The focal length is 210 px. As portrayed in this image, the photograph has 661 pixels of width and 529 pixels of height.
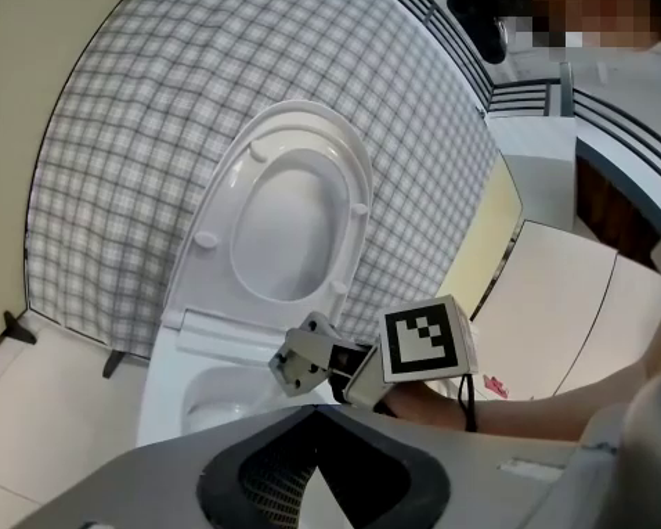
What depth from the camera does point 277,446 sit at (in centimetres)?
5.8

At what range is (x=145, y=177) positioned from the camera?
45.4 cm

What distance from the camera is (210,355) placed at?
1.001 ft

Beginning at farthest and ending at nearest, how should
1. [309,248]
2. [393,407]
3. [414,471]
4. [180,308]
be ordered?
[309,248], [180,308], [393,407], [414,471]

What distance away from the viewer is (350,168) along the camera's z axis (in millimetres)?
457

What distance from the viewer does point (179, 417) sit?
175mm

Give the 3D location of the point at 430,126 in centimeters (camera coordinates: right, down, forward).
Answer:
(44.0, -60.3, 81.7)

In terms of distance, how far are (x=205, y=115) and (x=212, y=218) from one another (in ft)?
1.340

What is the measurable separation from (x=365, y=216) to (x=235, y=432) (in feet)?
1.567

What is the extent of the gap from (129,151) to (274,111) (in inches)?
17.85

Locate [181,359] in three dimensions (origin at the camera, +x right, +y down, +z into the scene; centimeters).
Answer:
(-23.8, 14.8, 26.4)

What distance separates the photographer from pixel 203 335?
324 millimetres

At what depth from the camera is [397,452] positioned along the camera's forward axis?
0.167 ft

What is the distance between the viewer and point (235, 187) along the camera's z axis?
338 millimetres

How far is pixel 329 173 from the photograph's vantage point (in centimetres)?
46.3

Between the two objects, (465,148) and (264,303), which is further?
(465,148)

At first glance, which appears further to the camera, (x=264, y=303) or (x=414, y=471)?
(x=264, y=303)

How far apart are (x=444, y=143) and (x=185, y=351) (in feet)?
3.972

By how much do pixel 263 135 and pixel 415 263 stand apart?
2.913 feet

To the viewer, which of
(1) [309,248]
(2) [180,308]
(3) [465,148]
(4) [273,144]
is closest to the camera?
(2) [180,308]

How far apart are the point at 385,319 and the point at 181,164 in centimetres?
65.1

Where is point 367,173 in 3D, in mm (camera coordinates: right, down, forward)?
(91, -223, 505)

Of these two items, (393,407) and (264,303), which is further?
(264,303)
